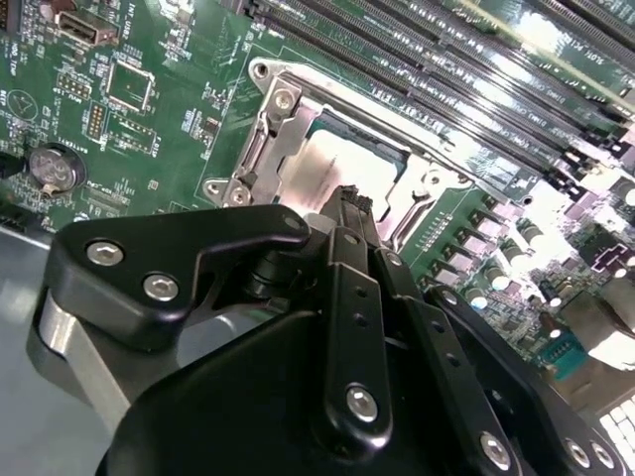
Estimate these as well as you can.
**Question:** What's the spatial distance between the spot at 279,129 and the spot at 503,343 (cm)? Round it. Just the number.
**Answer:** 11

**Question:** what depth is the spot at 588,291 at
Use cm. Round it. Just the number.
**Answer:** 20

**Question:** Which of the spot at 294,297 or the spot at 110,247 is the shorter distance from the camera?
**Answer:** spot at 110,247

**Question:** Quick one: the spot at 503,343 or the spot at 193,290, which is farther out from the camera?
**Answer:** spot at 503,343

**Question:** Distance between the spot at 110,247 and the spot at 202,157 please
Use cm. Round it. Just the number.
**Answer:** 10

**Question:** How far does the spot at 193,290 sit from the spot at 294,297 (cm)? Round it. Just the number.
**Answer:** 4

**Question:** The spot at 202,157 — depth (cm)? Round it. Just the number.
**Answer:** 17

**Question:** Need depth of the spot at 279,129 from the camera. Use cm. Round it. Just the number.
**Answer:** 16

